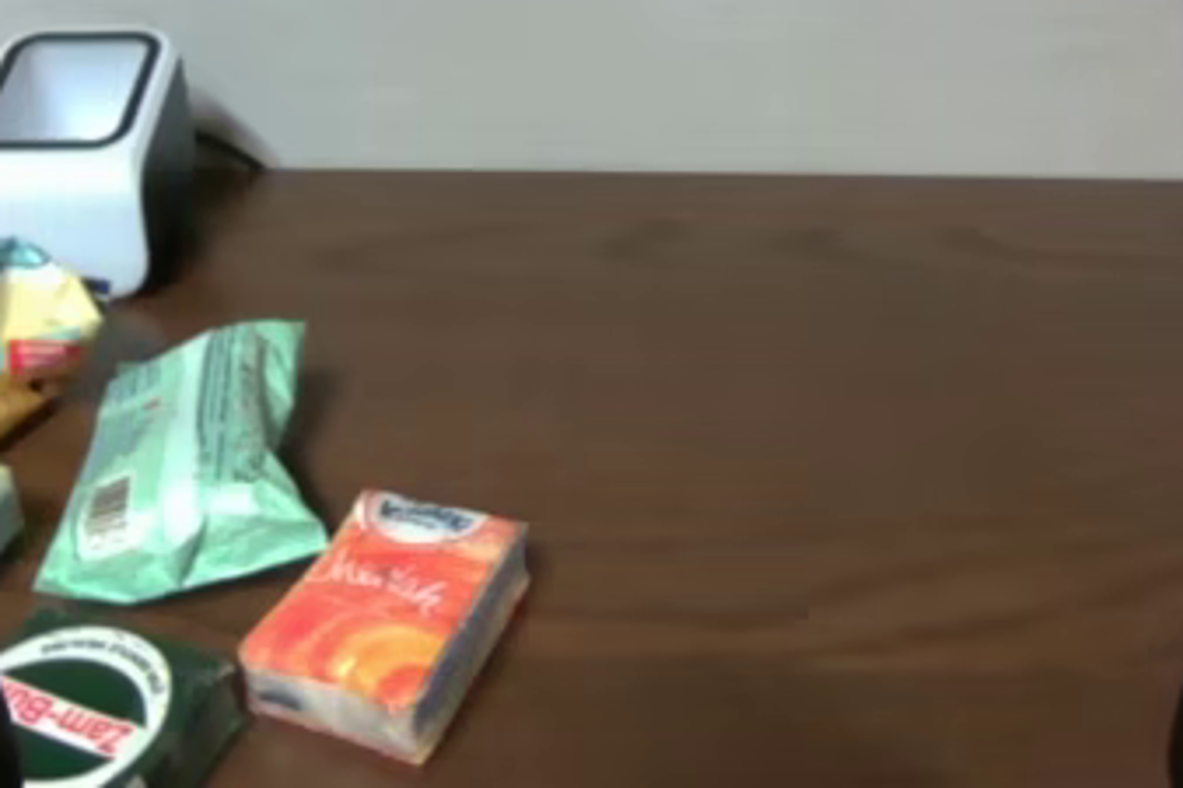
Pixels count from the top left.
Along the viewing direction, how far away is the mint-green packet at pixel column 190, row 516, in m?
0.327m
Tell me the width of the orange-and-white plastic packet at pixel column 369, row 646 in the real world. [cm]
5.2cm
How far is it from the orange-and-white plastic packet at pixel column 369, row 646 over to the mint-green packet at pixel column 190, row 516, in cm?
7.8cm
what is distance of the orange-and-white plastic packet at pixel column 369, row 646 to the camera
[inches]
11.2in
